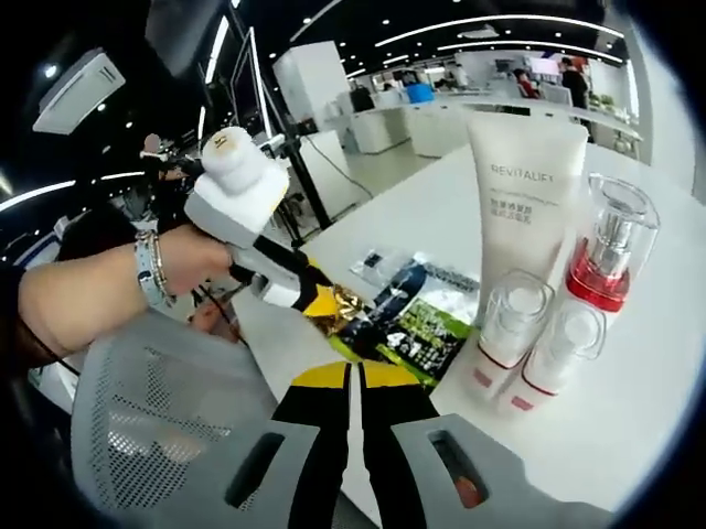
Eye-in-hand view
The distance from the camera to the sachets at (414, 314) is 230 millimeters.
The camera is separated from the tube at (527, 200) by 84 millimeters.
Seen from the camera, the point at (351, 209) lies at a depth of 2147 millimeters.
